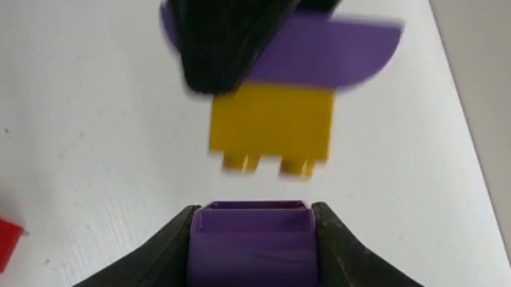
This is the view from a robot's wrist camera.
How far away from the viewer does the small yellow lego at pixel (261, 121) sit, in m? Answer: 0.127
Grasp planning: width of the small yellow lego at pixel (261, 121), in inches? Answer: 0.7
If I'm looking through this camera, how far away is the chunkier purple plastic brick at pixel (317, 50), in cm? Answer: 12.6
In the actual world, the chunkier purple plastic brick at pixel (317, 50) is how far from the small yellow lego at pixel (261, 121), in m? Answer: 0.023
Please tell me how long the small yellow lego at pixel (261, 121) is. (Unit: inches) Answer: 1.2
